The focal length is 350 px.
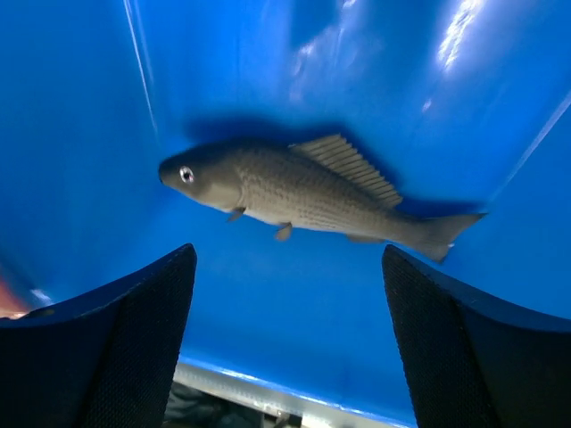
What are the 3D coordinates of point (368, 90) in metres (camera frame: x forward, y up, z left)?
(0.194, 0.068, -0.046)

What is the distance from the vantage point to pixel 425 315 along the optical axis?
0.099 m

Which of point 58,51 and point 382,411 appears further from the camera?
point 382,411

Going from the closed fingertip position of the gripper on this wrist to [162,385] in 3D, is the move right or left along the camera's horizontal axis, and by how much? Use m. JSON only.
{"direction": "left", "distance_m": 0.039}

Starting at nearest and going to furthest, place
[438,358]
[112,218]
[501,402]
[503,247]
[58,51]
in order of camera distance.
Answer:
[501,402] → [438,358] → [58,51] → [503,247] → [112,218]

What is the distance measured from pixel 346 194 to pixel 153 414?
0.161m

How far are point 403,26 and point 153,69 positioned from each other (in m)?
0.151

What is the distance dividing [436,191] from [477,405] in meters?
0.175

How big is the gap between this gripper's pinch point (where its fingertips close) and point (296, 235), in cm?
11.9

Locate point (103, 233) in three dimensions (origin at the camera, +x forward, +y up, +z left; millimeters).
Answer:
(238, -17, 129)

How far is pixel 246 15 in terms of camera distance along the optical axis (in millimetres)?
181

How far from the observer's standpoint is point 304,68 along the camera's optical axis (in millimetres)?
194

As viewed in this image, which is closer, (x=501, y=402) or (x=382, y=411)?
(x=501, y=402)

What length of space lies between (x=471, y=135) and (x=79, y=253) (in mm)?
257

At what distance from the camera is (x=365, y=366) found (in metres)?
0.224

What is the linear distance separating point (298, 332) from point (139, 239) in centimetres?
14.0

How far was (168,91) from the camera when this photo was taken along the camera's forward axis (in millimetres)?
226

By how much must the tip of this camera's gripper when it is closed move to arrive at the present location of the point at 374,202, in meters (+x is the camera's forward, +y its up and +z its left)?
(0.075, 0.021, -0.059)

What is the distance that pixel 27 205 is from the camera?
0.598ft

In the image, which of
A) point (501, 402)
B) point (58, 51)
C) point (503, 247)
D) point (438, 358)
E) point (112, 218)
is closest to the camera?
point (501, 402)

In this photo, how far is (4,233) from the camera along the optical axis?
0.177 m

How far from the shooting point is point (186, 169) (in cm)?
21.4

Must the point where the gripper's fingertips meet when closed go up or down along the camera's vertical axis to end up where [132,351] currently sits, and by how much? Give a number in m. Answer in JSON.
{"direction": "down", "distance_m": 0.020}

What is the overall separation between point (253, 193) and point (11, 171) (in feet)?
0.416

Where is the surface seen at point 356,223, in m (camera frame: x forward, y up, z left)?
(0.232, -0.009, -0.047)

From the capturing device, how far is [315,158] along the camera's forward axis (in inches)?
8.45
